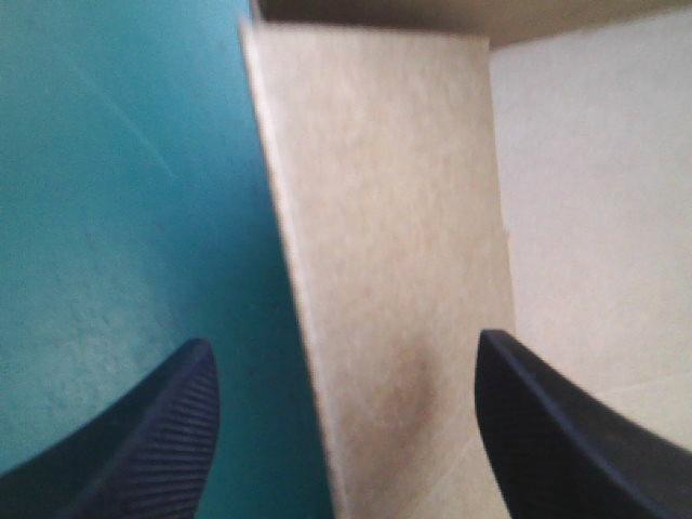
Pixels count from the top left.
Which is nearest the camera out of the surface at x=154, y=390 and the surface at x=25, y=427?
Answer:
the surface at x=154, y=390
What's the as-the-crow-flies distance from the surface at x=221, y=465 to the surface at x=154, y=390?
Answer:
151 mm
As seen in the photo, which lies farther from the camera: the surface at x=680, y=431 or the surface at x=114, y=26?
Answer:
the surface at x=680, y=431
Find the distance between the surface at x=221, y=465 and the camera.
Answer:
224 mm
